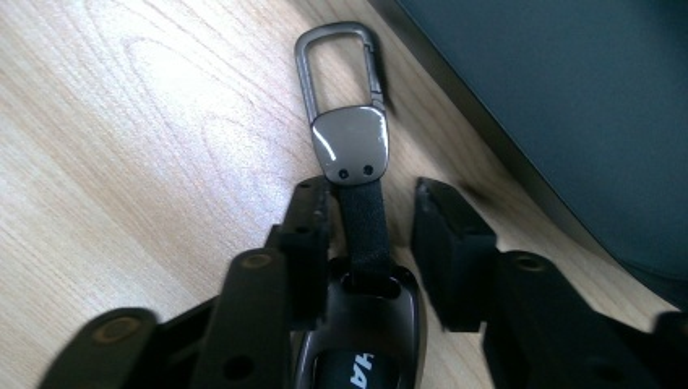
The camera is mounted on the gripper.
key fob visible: Yes.
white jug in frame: No.
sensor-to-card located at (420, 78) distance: No card in this image.
